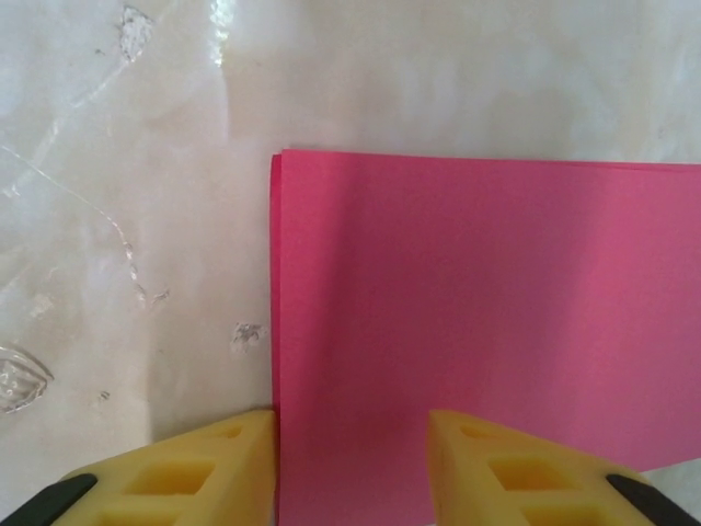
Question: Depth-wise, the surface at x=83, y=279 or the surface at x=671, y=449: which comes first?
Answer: The surface at x=83, y=279

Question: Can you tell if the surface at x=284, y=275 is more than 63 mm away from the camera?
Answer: Yes

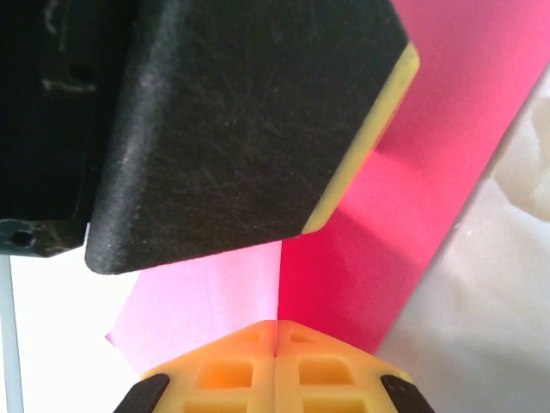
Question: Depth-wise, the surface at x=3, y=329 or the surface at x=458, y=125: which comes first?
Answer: The surface at x=458, y=125

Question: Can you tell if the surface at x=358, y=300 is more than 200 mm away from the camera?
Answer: No

